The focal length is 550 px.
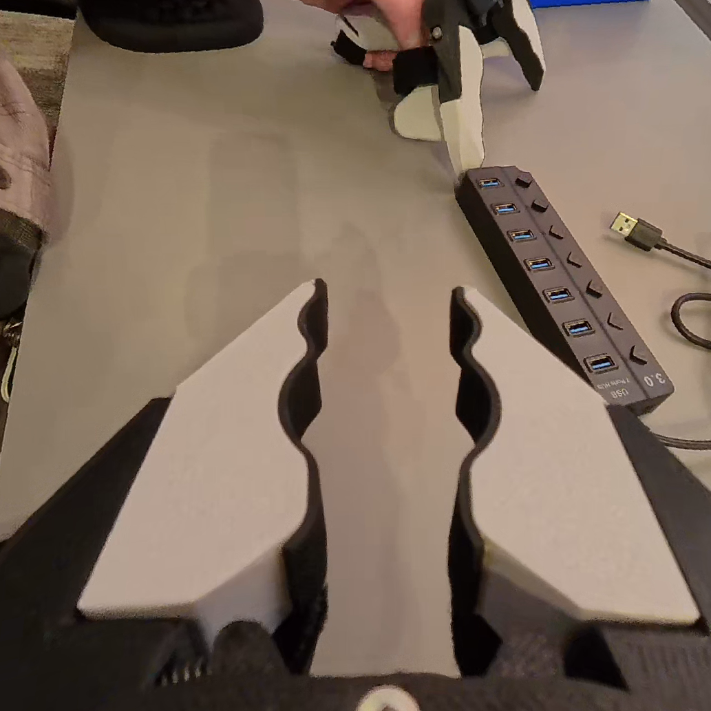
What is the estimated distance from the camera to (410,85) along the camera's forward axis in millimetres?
349

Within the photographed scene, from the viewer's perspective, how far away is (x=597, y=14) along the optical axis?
0.524 metres

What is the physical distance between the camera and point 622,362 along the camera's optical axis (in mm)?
272

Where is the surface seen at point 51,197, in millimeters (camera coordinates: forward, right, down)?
(312, -163, -87)

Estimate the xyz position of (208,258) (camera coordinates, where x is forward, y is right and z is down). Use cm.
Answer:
(30.3, -7.6, -5.2)

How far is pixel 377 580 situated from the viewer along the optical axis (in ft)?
0.739

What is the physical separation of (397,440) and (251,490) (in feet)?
0.607

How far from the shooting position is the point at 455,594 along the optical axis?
21.7 centimetres

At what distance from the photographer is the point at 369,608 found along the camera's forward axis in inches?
8.64

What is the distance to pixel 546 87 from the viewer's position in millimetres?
440

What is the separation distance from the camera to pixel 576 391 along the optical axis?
0.095 meters

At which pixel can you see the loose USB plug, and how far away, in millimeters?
(634, 230), 342 millimeters
